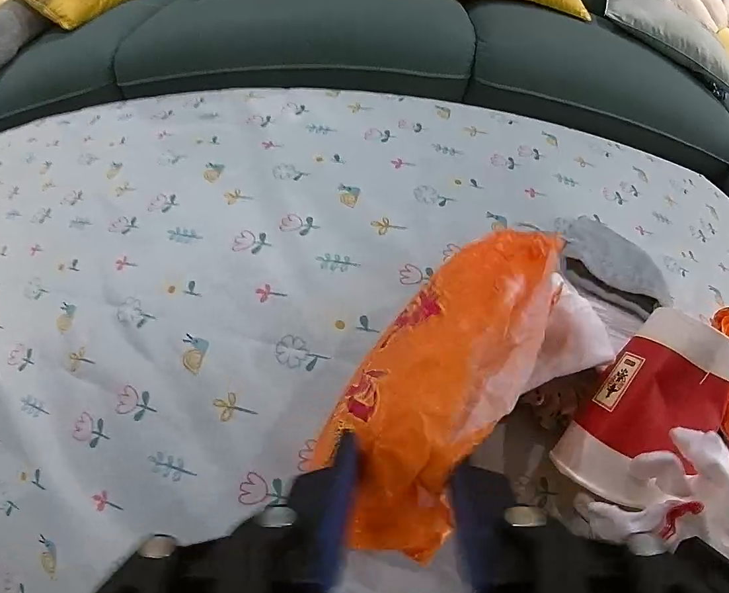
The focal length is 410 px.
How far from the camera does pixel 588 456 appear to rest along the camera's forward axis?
138 mm

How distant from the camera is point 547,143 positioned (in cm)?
30.9

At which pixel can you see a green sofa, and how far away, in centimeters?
[299,36], 60.1 centimeters

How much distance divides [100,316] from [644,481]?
0.280 meters

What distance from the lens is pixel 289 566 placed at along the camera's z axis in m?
0.063

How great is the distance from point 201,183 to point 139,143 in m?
0.095

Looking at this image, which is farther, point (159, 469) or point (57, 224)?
point (57, 224)

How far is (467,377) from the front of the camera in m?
0.106

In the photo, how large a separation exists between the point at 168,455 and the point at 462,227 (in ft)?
0.677

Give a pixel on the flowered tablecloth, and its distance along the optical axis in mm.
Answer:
(133,314), 198 mm

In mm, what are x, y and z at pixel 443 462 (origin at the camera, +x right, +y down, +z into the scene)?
(20, 42, 97)

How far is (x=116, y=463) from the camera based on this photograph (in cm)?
15.4

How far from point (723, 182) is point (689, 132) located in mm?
189

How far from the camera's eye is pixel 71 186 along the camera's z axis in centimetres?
25.7

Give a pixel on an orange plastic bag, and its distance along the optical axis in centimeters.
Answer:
(451, 359), 10.9 centimeters

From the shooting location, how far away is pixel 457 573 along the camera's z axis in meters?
0.138

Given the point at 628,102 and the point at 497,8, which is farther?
the point at 497,8

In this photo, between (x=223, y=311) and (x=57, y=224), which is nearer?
(x=223, y=311)

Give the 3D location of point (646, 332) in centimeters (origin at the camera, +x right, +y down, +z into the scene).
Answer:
(12.1, 1.3, 14.4)

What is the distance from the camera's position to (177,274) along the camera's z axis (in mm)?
213
